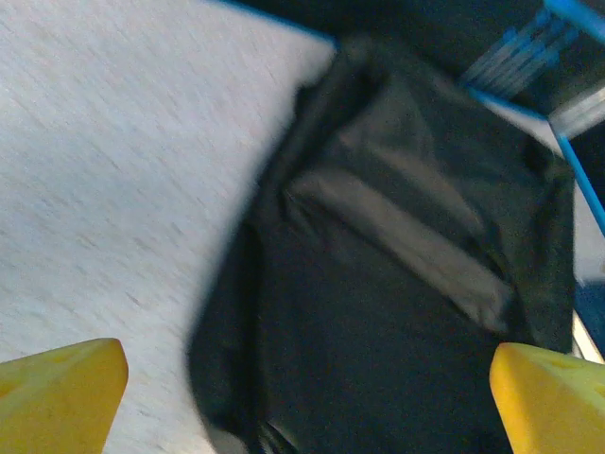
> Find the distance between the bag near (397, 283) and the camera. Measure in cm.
29.5 centimetres
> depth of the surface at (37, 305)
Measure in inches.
8.2 inches
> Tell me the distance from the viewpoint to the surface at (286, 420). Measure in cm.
19.6 centimetres
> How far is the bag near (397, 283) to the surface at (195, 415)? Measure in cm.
17.4 centimetres
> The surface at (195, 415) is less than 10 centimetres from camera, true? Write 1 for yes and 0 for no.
0
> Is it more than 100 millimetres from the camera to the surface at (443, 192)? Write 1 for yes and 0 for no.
1
